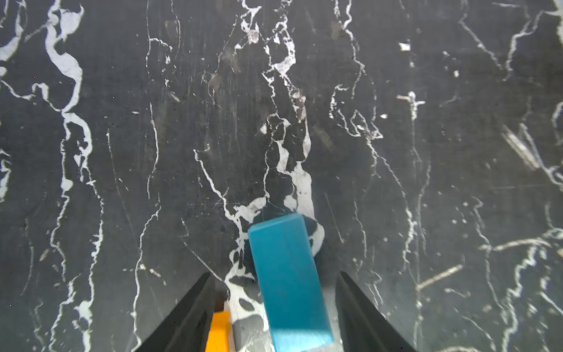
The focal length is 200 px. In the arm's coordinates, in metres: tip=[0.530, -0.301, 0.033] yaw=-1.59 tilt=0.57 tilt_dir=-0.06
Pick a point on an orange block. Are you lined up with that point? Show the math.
Orange block: at (219, 332)
Where the gripper would land: (275, 282)
Offset right in the picture ≈ -0.029 m
Offset up in the picture ≈ -0.026 m
Picture right, in the arm's axes = (cos(yaw), sin(yaw)) = (cos(-1.59), sin(-1.59)) = (-0.019, -1.000)
Picture up, in the arm's axes = (-sin(yaw), cos(yaw)) = (1.000, -0.019)
Move = offset right * picture right + offset up * picture up = -0.029 * (-0.019, -1.000) + (-0.026) * (1.000, -0.019) = (-0.025, 0.029) m
Goal = tip + move = (0.530, -0.301) + (-0.025, 0.029) = (0.505, -0.272) m
Length of the move = sqrt((-0.025)^2 + 0.029^2) = 0.038 m
Lined up (within 0.02 m)? 0.038 >= 0.02, so no
